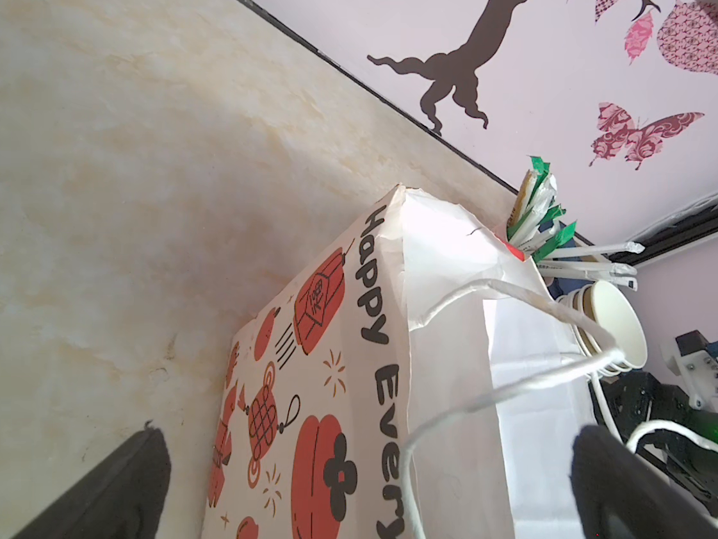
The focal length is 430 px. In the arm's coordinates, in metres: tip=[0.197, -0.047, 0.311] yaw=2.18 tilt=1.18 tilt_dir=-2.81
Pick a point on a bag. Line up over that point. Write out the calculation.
Bag: pixel (340, 379)
Spot straight below the gripper: (126, 518)
Gap right in the picture: about 0.048 m
Gap up in the picture: about 0.046 m
Picture right, in the arm's axes = (cos(yaw), sin(yaw)) = (cos(2.18), sin(2.18)) = (-0.572, 0.820)
Picture up, in the arm's axes = (-sin(yaw), cos(yaw)) = (-0.820, -0.572)
Move = gap right * picture right + gap up * picture up = 0.048 * (-0.572, 0.820) + 0.046 * (-0.820, -0.572) = (-0.065, 0.013) m
New position = tip + move = (0.197, -0.047) + (-0.065, 0.013) = (0.132, -0.034) m
Distance to move = sqrt((-0.065)^2 + 0.013^2) = 0.066 m
Lined up to begin with (within 0.02 m)? 0.066 >= 0.02, so no
